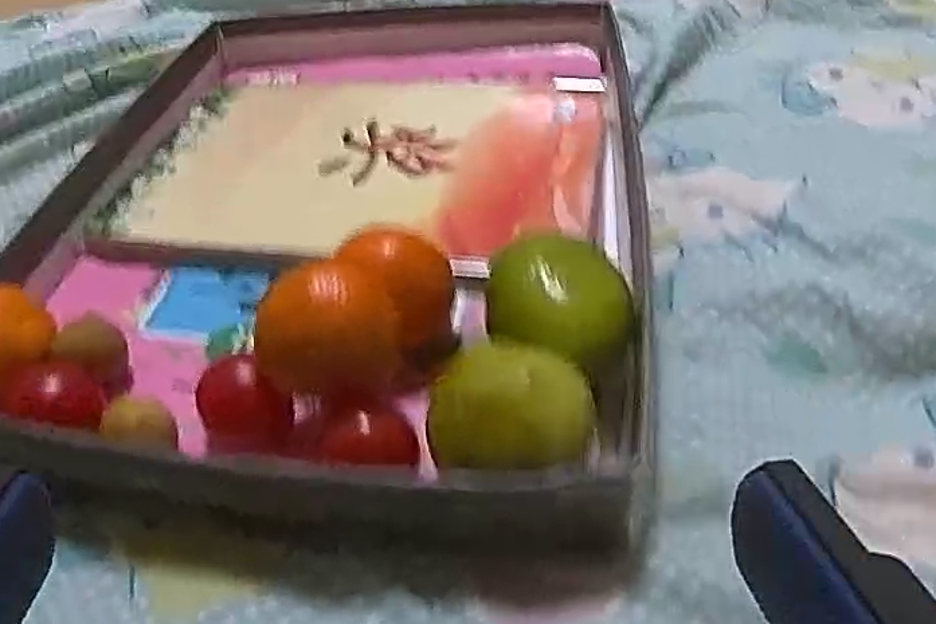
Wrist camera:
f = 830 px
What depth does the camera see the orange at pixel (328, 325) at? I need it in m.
0.210
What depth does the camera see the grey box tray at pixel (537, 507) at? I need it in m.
0.185
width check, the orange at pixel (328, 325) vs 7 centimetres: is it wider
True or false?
false
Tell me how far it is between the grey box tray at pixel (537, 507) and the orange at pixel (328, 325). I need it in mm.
70
